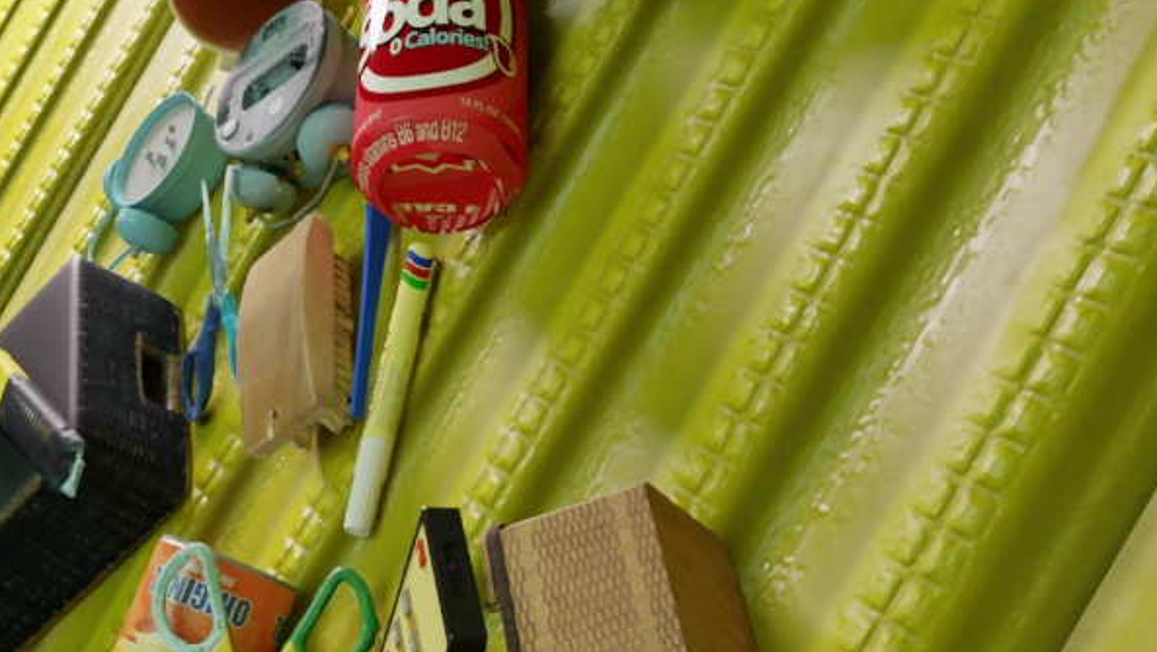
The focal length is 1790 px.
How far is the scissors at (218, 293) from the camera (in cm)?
89.3
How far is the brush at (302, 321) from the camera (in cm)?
81.5
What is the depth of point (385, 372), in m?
0.757
